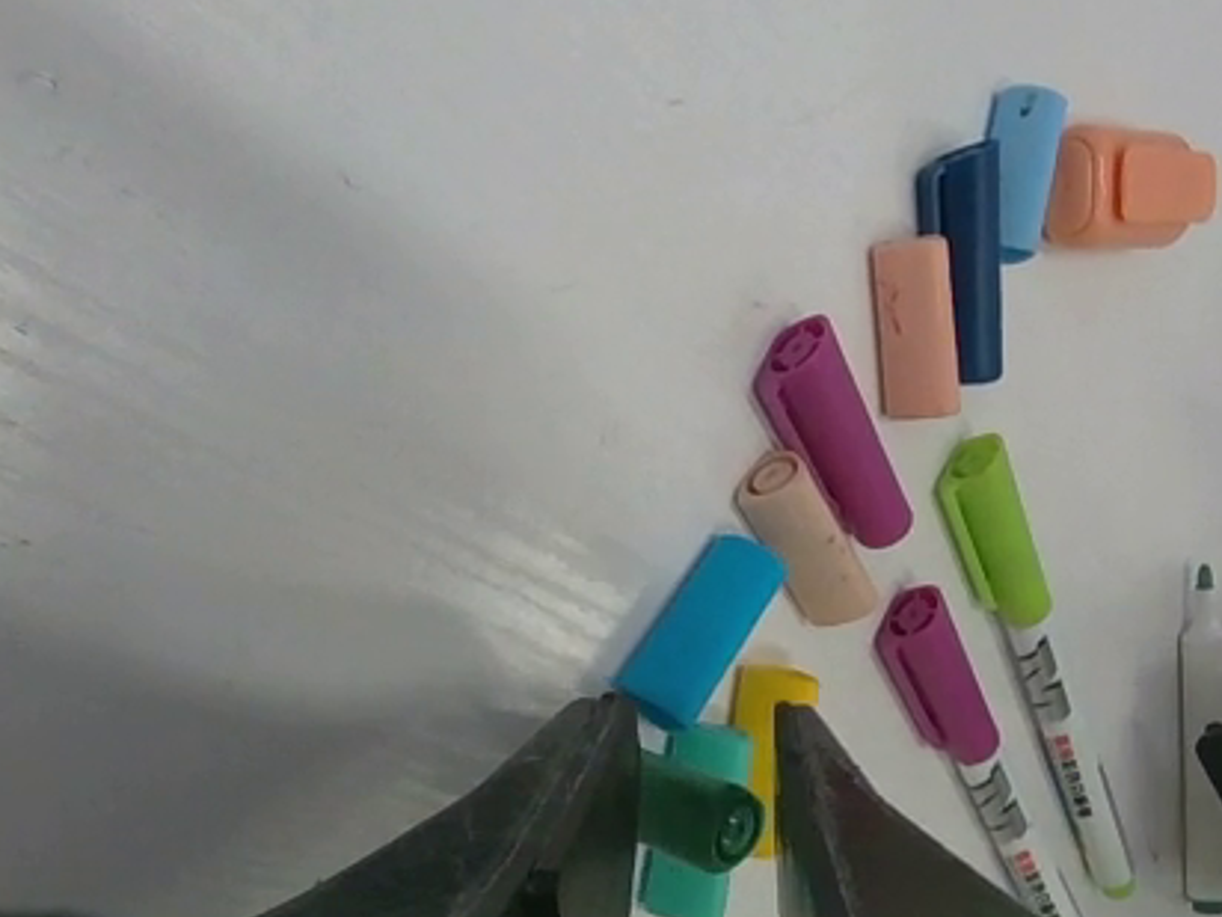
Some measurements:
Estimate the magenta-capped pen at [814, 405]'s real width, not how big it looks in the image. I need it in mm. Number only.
12
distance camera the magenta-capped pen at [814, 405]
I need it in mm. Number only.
179
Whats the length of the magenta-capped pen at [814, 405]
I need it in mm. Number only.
40
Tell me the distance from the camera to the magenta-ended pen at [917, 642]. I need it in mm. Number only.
210
